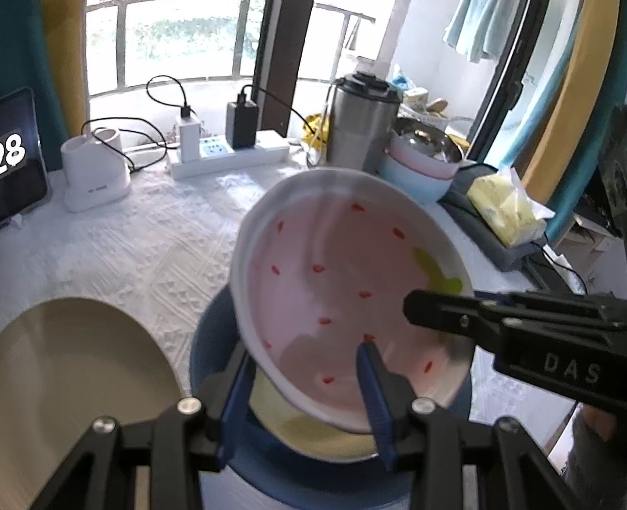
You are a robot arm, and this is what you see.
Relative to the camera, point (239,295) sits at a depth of four inches.
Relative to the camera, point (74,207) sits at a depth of eleven inches.
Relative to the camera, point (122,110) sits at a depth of fifty-three inches.
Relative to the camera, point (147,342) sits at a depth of seven inches.
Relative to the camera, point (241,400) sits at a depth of three inches.
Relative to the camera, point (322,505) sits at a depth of four inches.
